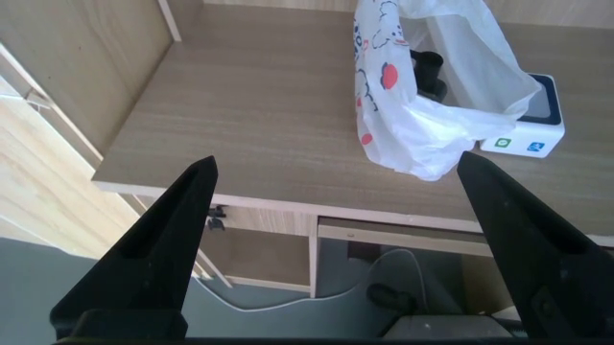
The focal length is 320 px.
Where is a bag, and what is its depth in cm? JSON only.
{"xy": [413, 86], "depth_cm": 31.6}
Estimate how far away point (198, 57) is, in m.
0.593
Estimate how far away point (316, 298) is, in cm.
102.6
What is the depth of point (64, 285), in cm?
112.4
